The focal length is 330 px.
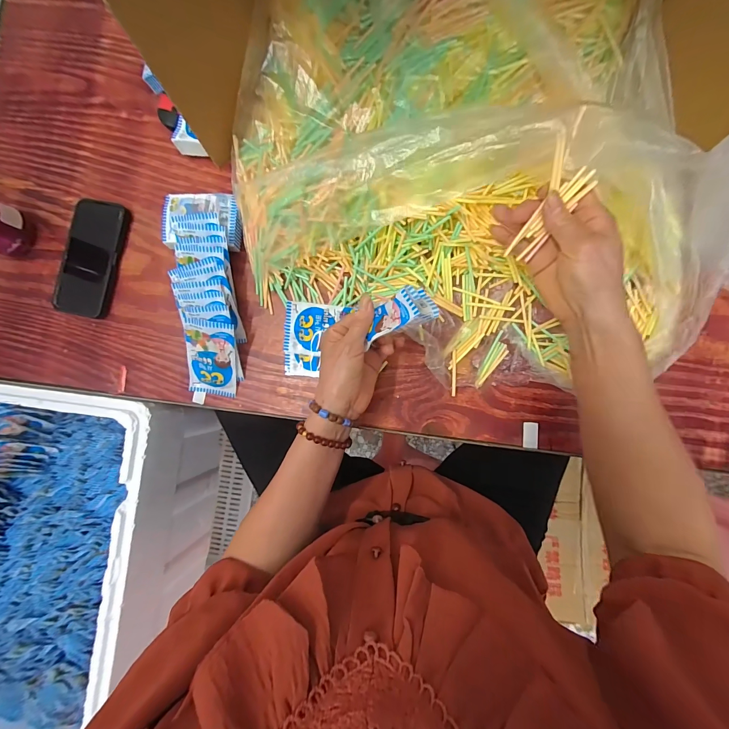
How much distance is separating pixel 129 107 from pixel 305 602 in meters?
0.694

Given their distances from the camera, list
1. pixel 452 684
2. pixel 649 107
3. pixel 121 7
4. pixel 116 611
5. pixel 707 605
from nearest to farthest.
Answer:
pixel 452 684
pixel 707 605
pixel 121 7
pixel 649 107
pixel 116 611

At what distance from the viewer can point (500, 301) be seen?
1.379ft

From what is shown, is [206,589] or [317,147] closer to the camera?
[206,589]

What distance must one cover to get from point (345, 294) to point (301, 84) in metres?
0.227

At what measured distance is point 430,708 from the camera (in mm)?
178

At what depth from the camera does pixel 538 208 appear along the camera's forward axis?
305mm

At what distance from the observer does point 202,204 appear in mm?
450

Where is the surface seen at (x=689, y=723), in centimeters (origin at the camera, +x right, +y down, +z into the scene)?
(15.4, 17.0, 15.7)

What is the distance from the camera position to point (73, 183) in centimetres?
50.9

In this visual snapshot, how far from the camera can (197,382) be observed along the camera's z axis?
1.486ft

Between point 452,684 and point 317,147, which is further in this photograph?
point 317,147

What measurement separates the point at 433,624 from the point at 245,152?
1.699 ft

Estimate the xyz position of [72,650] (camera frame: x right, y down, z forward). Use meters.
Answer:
(-0.490, 0.480, 0.556)

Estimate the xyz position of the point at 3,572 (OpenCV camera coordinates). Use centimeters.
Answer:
(-63.1, 36.3, 57.9)

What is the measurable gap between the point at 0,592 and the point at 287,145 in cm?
87.2

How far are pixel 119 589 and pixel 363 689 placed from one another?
42.9 cm

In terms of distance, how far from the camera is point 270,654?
198 mm

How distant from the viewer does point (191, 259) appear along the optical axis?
0.437 meters

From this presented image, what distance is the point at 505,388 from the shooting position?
41.8cm

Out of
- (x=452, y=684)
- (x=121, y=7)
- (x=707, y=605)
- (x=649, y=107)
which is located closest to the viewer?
(x=452, y=684)

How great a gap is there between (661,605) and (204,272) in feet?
1.780

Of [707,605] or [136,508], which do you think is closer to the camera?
[707,605]
